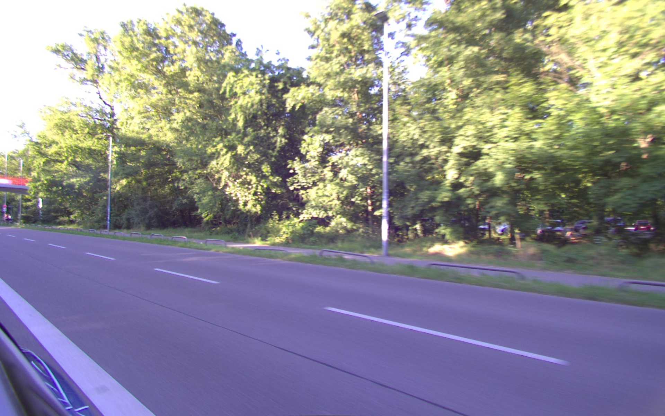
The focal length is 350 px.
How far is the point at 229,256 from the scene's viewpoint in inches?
459

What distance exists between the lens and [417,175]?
1261cm

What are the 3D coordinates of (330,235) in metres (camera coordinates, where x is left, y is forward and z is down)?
(-0.19, 17.53, 1.40)

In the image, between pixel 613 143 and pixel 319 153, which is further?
pixel 319 153

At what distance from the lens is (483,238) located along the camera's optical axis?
16447 millimetres

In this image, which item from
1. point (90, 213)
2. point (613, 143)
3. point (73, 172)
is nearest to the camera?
point (613, 143)

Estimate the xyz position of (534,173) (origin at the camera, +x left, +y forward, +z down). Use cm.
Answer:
(-694, 1154, -109)

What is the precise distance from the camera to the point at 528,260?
10.6 meters

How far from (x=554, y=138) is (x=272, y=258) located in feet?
30.0

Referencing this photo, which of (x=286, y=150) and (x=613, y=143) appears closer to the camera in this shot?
(x=613, y=143)

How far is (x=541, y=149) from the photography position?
36.4 ft

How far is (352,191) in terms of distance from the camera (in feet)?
55.4

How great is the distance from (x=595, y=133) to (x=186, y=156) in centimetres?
2011

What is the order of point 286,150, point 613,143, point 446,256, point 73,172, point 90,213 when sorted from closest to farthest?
point 613,143 → point 446,256 → point 286,150 → point 90,213 → point 73,172

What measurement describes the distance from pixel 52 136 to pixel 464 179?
161ft

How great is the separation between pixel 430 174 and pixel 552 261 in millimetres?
6618

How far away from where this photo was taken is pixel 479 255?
38.7 ft

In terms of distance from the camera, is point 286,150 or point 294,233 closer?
point 294,233

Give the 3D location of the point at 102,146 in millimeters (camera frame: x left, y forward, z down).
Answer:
(25743, 39612, -6725)

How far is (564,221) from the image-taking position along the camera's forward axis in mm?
13133

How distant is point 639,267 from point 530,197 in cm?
374

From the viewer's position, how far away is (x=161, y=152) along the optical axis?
97.0 feet

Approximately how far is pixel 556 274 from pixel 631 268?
92.8 inches
